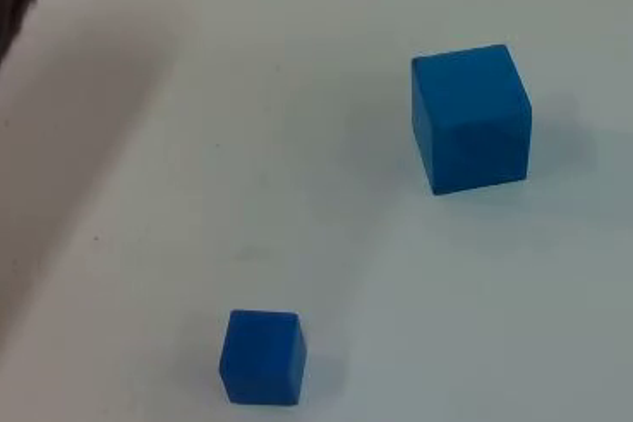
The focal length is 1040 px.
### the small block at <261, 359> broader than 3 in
No.

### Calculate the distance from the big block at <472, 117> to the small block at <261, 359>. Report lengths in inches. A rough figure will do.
6 in.

